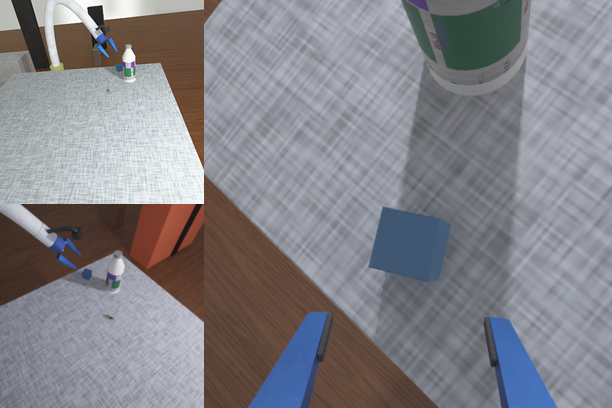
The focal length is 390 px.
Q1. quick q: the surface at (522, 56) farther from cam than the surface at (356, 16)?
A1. No.

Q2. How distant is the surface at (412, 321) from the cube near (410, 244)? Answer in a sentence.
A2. From the cube near (410, 244) to the surface at (412, 321) it is 2.3 inches.

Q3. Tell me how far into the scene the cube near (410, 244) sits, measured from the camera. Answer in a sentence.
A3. The cube near (410, 244) sits 8.3 inches from the camera.

